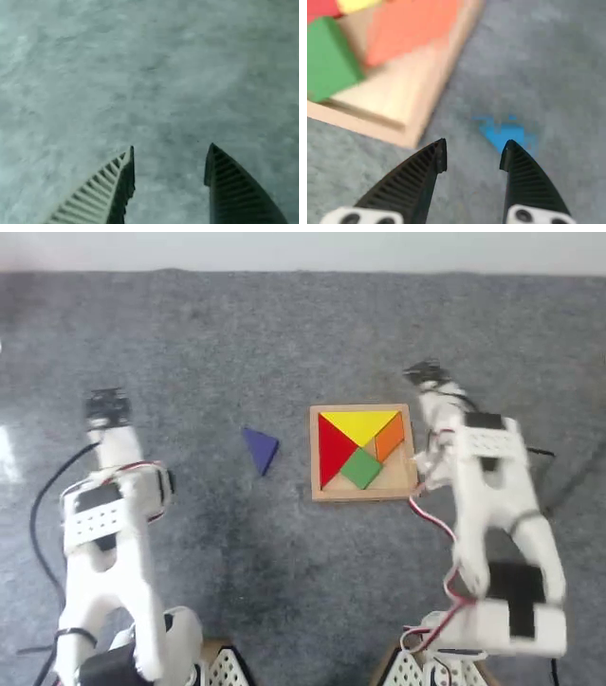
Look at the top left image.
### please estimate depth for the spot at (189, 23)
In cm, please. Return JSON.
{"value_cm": 16.1}

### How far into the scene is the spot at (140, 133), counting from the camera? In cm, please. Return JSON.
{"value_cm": 16.1}

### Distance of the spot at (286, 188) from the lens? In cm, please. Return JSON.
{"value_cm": 15.0}

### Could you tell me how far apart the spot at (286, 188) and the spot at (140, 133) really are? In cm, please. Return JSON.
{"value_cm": 8.6}

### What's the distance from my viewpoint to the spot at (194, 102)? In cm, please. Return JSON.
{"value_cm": 15.8}

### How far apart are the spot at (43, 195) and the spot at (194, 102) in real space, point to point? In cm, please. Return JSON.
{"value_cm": 10.1}

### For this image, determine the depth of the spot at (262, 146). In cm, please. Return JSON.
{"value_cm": 15.3}

